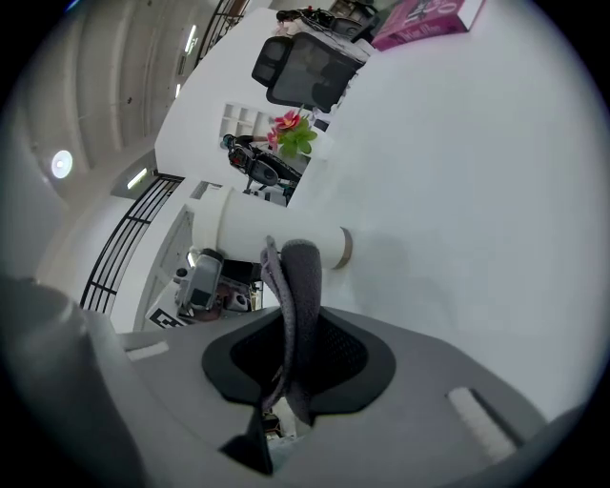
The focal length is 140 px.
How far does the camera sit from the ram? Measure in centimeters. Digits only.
Ram not found.
